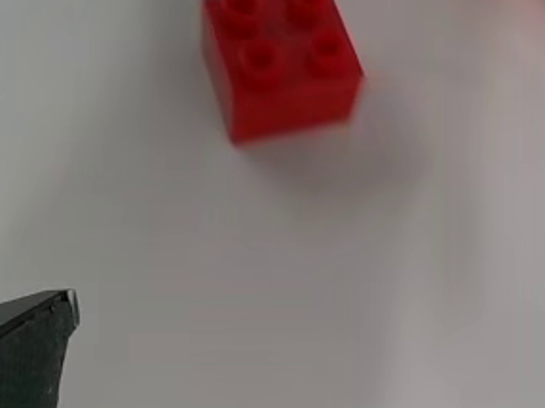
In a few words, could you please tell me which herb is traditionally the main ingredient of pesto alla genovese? Fresh basil
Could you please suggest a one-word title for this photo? Brick
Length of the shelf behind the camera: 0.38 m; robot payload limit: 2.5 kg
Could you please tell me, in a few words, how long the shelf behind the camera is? 0.38 m
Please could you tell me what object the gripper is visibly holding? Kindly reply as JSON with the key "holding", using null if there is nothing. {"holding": null}
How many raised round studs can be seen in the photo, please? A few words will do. Four studs
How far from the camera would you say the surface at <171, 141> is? 186 mm
